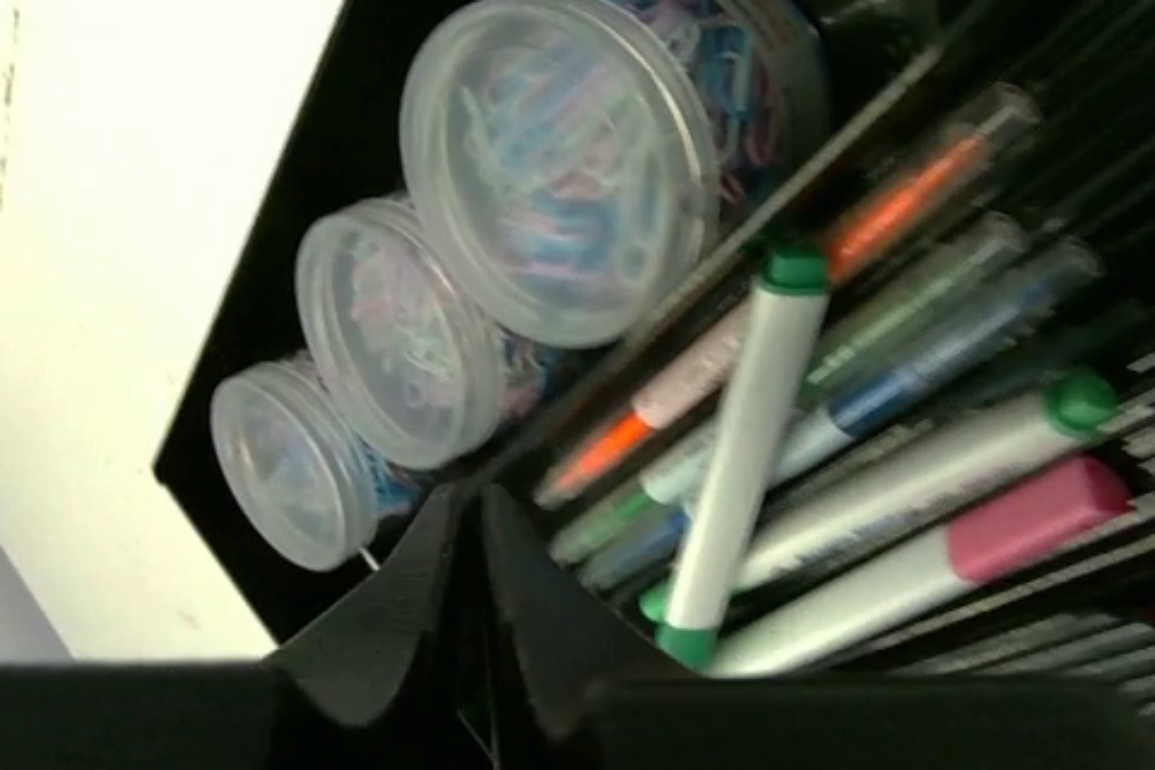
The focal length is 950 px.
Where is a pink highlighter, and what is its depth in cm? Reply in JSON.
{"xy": [1021, 528], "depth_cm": 16.6}
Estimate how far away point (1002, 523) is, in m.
0.169
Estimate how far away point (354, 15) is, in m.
0.177
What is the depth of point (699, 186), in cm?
14.2
